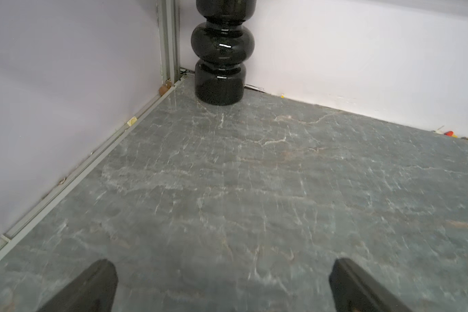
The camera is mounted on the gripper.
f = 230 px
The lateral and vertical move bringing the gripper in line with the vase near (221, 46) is six millimetres right and fifty-two millimetres up.
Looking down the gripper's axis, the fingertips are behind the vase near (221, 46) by three hundred two millimetres.
